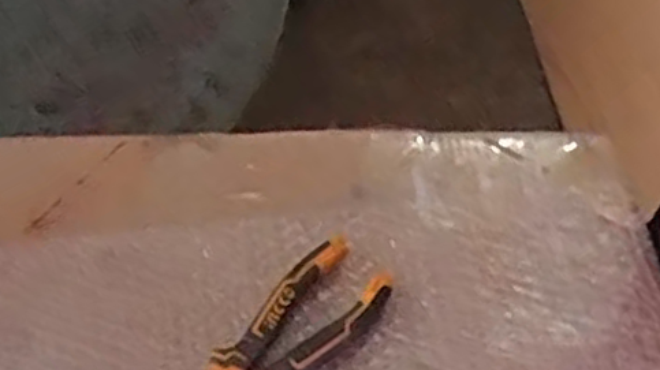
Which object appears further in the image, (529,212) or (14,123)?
(14,123)

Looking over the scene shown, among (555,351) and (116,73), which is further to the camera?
(116,73)

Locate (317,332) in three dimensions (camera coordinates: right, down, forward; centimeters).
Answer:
(-0.8, 8.7, 52.9)

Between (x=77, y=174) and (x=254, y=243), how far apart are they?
131 millimetres

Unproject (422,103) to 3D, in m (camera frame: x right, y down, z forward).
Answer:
(0.171, -0.152, 1.686)

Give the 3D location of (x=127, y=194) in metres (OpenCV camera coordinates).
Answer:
(-0.134, 0.006, 0.586)

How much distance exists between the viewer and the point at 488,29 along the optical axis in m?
1.786

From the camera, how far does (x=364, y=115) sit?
1.628 meters

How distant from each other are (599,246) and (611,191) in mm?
44

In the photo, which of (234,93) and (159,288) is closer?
(159,288)

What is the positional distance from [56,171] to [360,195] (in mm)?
203

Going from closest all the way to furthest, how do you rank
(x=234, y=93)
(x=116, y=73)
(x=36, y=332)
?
(x=36, y=332)
(x=116, y=73)
(x=234, y=93)

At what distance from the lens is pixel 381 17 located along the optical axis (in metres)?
1.802

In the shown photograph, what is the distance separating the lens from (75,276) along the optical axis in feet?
1.765

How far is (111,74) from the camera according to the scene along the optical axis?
4.003 ft

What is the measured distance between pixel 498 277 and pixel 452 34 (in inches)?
49.28

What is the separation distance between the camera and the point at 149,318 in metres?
0.531

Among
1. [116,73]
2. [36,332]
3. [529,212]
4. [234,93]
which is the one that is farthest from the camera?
[234,93]

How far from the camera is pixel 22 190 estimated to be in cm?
57.3

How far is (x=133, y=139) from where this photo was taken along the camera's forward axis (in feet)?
1.997

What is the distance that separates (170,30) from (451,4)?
0.774m

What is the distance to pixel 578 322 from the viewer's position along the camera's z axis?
0.558 m

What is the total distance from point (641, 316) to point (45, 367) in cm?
35.7
